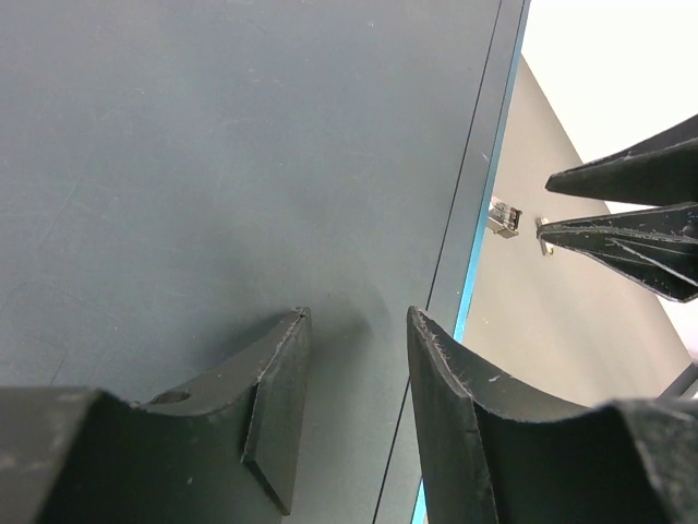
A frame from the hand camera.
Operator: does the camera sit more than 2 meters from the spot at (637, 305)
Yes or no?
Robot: no
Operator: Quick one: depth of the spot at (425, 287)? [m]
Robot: 0.180 meters
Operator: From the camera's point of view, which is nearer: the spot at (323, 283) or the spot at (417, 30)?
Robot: the spot at (323, 283)
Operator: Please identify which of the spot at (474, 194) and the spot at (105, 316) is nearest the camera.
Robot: the spot at (105, 316)
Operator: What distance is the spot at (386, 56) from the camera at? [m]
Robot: 0.198 meters
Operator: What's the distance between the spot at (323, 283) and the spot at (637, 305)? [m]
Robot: 0.708 meters
